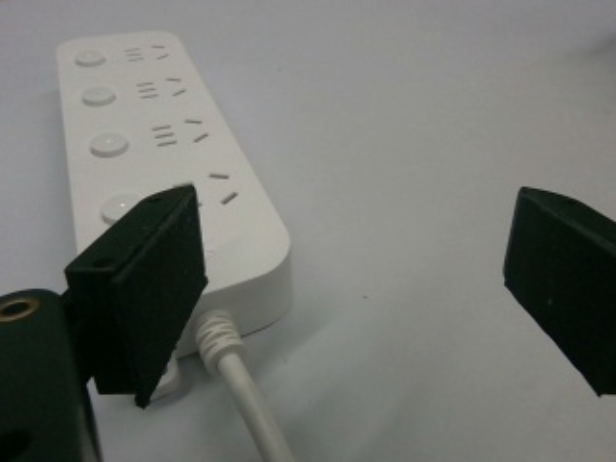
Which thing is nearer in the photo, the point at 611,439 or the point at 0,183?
the point at 611,439

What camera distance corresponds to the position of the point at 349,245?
0.187m

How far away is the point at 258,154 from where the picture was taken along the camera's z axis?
0.232 metres

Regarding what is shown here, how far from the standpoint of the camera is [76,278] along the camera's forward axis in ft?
0.234

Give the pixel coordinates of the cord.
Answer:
[239,399]

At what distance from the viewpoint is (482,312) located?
16.4 centimetres

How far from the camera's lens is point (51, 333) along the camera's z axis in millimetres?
65

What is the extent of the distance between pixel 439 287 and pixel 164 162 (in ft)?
0.408

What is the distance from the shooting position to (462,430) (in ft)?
0.433

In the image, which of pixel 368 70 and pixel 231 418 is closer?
pixel 231 418

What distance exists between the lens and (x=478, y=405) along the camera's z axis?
13.8cm

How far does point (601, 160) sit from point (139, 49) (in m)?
0.279

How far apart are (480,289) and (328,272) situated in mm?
64

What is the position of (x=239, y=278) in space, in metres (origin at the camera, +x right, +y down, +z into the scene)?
(-0.022, 0.015, 0.134)

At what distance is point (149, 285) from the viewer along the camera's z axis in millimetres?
80

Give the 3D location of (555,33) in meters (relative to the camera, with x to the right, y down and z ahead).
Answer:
(0.237, -0.189, 0.387)

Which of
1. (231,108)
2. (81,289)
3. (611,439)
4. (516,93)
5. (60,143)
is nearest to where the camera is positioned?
(81,289)

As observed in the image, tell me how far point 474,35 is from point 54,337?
41.0 centimetres
